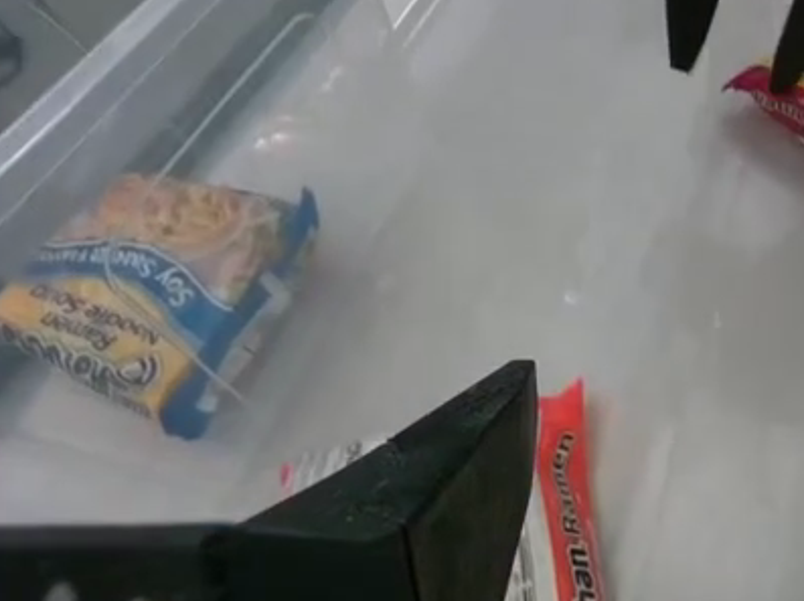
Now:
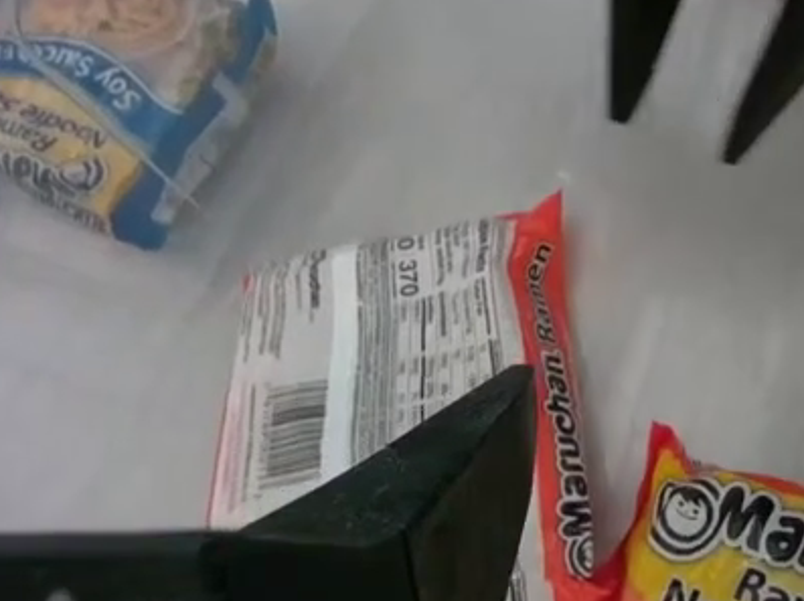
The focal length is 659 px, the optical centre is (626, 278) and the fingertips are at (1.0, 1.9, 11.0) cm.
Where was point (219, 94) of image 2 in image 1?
[265, 288]
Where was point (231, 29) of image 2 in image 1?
[280, 231]
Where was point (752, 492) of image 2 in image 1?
out of view
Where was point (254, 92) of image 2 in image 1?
[296, 283]
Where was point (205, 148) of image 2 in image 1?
[249, 337]
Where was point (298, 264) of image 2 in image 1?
[335, 457]
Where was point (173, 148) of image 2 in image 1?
[219, 343]
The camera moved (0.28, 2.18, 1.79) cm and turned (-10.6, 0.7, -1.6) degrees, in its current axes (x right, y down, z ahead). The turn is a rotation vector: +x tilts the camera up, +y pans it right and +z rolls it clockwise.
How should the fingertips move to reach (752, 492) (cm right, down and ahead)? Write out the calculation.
In image 1: out of view, so can't triangulate
Depth by eye ≈ 16.5 cm
Right of the camera = (x − centre x) × depth ÷ focal length = (752 − 626) × 16.5 ÷ 659 = 3.2 cm
Down from the camera = (y − centre y) × depth ÷ focal length = (492 − 278) × 16.5 ÷ 659 = 5.4 cm
From the fingertips = (right, down, depth) − fingertips = (3.2, 5.4, 16.5) − (1.0, 1.9, 11.0) = (2.2, 3.5, 5.5) cm
Between the fingers? no
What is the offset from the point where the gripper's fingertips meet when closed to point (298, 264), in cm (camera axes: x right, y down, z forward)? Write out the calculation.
In image 1: (335, 457)
Lens distortion: small
Without the rotation = (335, 457) rotated by (10.6, -0.7, 1.6) degrees = (331, 324)
Shift in y = 324 − 264 = 60 px
Pixels from centre = 324 − 278 = 46 px
Depth = (focal length × move down − pixels from centre × move ahead) ÷ shift = (659 × 2.18 − 46 × 1.79) ÷ 60 = (1436.62 − 82.34) ÷ 60 = 1354.28 ÷ 60 = 22.6 cm
Right of the camera = (x − centre x) × depth ÷ focal length = (298 − 626) × 22.6 ÷ 659 = -11.2 cm
Down from the camera = (y − centre y) × depth ÷ focal length = (264 − 278) × 22.6 ÷ 659 = -0.5 cm
From the fingertips = (right, down, depth) − fingertips = (-11.2, -0.5, 22.6) − (1.0, 1.9, 11.0) = (-12.2, -2.4, 11.6) cm
Between the fingers? no
